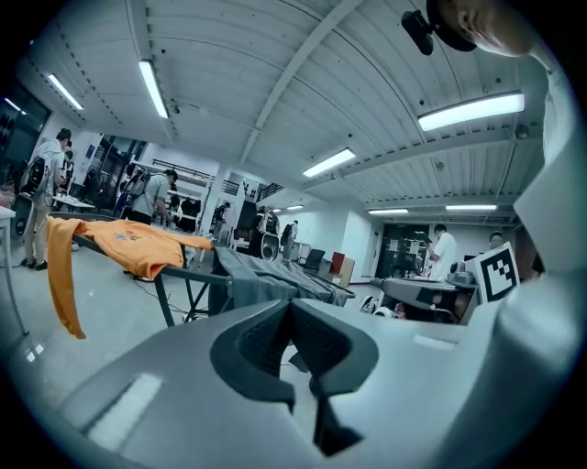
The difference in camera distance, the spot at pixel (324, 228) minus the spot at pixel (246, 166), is 133 centimetres.
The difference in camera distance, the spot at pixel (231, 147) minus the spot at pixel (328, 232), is -161 centimetres.
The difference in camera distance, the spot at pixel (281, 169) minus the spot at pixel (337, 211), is -84 centimetres.
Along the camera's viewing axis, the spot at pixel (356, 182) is 328 centimetres out.
